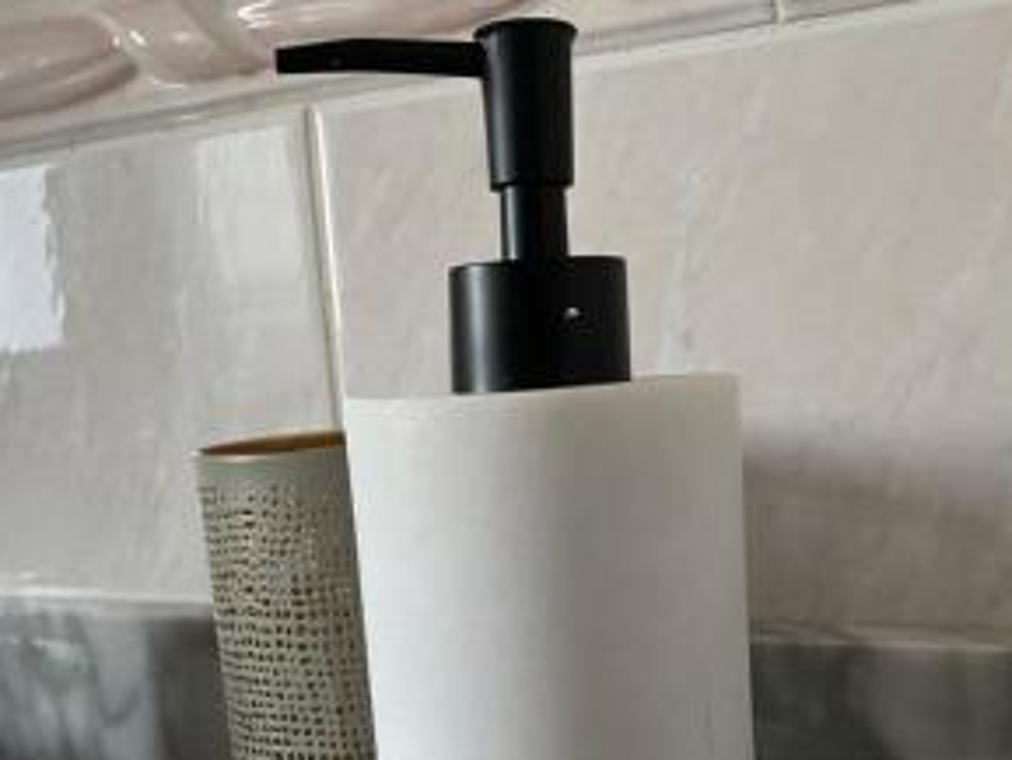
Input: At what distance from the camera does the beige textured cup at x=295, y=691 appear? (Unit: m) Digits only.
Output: 0.470
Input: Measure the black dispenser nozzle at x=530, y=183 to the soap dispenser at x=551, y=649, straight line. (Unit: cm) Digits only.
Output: 7.9
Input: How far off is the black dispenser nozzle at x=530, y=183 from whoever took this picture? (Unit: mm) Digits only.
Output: 391
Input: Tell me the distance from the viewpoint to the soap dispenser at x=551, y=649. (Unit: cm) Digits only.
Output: 39.2
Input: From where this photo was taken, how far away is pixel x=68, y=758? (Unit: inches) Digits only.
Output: 24.8
